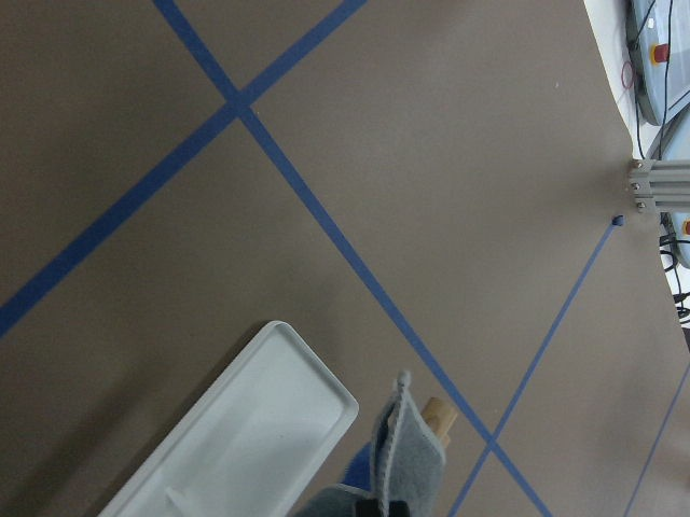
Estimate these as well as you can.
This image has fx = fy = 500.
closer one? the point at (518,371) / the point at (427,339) point at (427,339)
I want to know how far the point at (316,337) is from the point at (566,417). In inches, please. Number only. 15.6
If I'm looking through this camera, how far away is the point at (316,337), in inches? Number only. 14.0
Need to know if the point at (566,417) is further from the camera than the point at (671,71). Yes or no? no
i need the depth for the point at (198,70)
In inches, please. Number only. 11.3
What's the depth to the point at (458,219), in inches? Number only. 17.3
